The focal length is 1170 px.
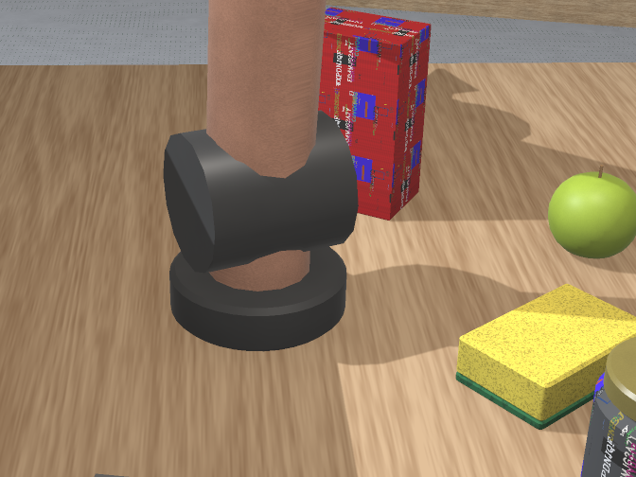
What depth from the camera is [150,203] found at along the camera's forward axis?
1.006 m

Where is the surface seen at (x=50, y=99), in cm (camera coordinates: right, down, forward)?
(-27.9, -14.5, 121.5)

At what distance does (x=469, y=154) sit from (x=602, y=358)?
397 mm

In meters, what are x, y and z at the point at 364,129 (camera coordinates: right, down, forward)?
(0.039, -0.090, 0.962)

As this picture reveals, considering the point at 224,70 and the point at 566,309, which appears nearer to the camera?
the point at 224,70

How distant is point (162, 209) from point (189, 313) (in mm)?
206

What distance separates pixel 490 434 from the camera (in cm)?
73.2

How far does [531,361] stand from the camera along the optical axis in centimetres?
74.4

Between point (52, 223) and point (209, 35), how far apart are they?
297 mm

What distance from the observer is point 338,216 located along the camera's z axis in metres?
0.797

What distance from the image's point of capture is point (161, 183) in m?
1.043

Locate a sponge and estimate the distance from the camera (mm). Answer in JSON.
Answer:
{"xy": [545, 354], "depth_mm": 751}

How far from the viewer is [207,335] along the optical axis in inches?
31.77

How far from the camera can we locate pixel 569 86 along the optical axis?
1290 millimetres

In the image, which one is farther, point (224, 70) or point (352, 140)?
point (352, 140)

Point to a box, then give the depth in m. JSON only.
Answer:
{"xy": [378, 101], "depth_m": 0.946}

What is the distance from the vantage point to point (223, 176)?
757mm

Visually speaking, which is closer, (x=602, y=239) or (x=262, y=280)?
(x=262, y=280)

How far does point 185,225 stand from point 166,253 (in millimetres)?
124
